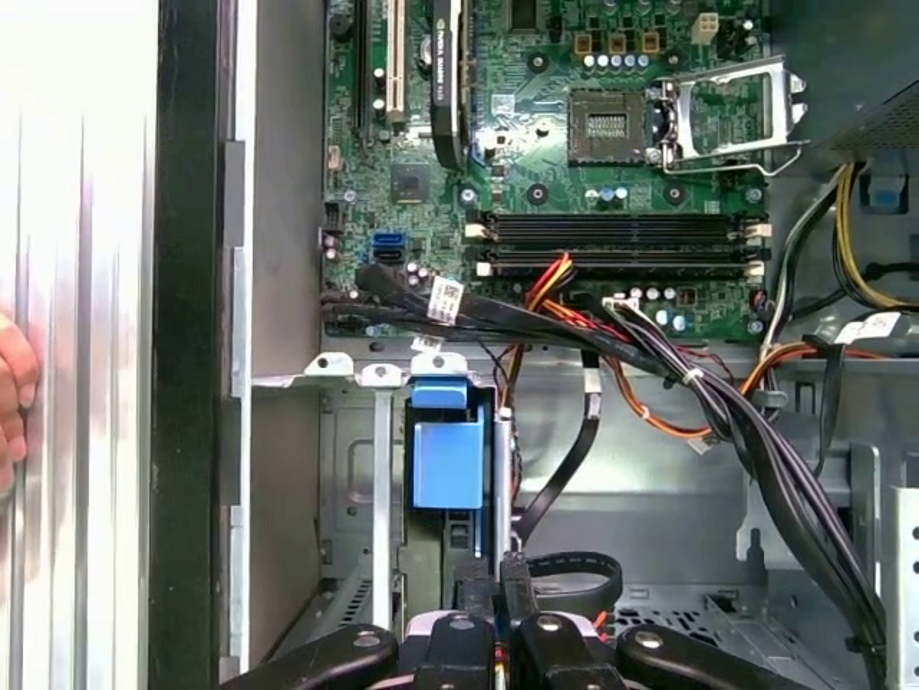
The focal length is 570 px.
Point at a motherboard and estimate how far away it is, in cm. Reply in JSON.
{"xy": [503, 137], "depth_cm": 31.5}
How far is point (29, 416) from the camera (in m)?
0.341
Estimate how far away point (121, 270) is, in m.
0.343
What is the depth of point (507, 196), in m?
0.316
